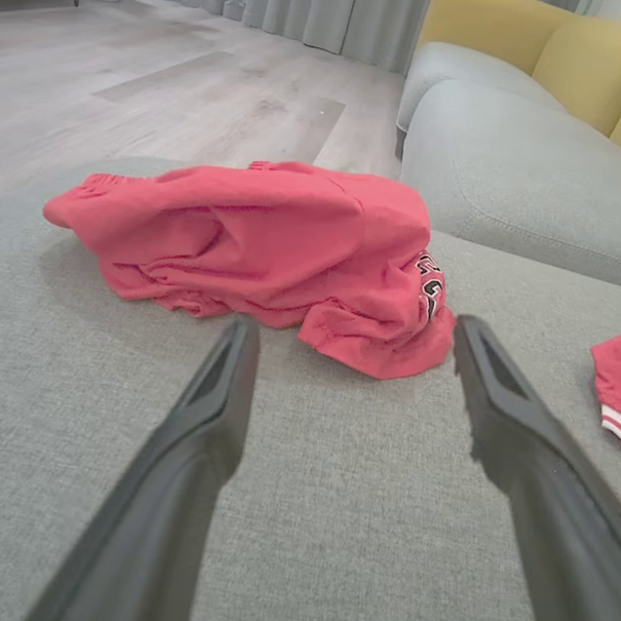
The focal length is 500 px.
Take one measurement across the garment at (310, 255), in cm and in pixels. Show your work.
Physical size ≈ 23.6 cm
Edges: (81, 184), (445, 297)
Size in pixels = √((445 - 81)² + (297 - 184)²) = 381 px
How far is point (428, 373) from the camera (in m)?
0.283
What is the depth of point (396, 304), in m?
0.256
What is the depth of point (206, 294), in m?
0.273
